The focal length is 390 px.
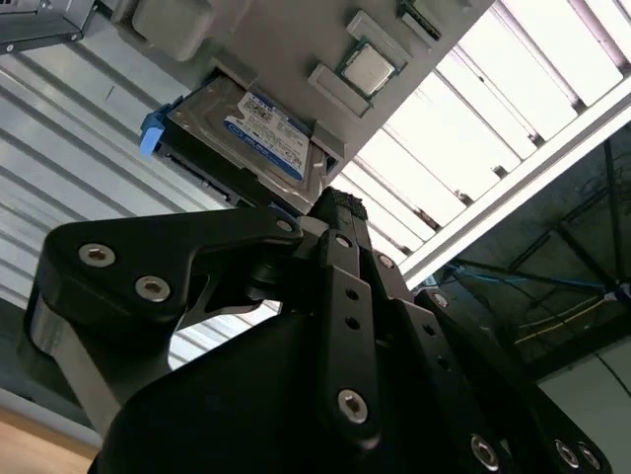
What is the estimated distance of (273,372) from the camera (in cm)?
7.2

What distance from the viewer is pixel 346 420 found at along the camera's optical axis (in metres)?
0.061

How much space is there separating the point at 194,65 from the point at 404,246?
0.869ft

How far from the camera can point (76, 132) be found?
1.192 ft

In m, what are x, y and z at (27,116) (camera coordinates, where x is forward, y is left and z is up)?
(0.357, 0.264, 0.110)

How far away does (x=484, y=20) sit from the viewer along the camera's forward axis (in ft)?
0.986

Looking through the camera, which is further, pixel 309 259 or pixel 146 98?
pixel 146 98

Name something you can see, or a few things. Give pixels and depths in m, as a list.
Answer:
- disk [261,127]: 0.264 m
- small square chip [367,68]: 0.307 m

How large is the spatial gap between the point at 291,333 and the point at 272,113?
0.818 ft

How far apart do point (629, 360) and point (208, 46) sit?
1.715 metres

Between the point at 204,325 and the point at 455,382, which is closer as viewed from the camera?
the point at 455,382

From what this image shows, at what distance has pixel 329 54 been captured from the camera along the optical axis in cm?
31.0

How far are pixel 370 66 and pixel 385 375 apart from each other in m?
0.276

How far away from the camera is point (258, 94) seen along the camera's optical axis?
31.5cm

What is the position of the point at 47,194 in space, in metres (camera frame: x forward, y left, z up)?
(0.399, 0.274, 0.042)

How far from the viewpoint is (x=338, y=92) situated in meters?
0.319

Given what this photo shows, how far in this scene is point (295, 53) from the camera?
0.311 m

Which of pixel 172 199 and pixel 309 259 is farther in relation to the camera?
pixel 172 199
